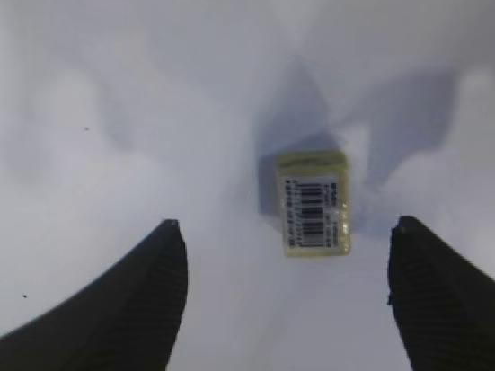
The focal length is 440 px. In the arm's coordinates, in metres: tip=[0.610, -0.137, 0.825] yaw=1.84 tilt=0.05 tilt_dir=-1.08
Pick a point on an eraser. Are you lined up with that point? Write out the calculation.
Eraser: at (313, 202)
Going straight down, the gripper lands at: (286, 198)
Error right in the image ~ 0.008 m
Error up in the image ~ -0.001 m
Image right, in the arm's axes = (cos(yaw), sin(yaw)) = (cos(1.84), sin(1.84)) = (-0.266, 0.964)
Image up, in the arm's axes = (-sin(yaw), cos(yaw)) = (-0.964, -0.266)
Move = error right * image right + error up * image up = 0.008 * (-0.266, 0.964) + (-0.001) * (-0.964, -0.266) = (-0.001, 0.008) m
New position = tip + move = (0.610, -0.137) + (-0.001, 0.008) = (0.609, -0.129) m
Distance to move = sqrt((-0.001)**2 + 0.008**2) = 0.008 m
Lined up (within 0.02 m)? 0.008 < 0.02, so yes
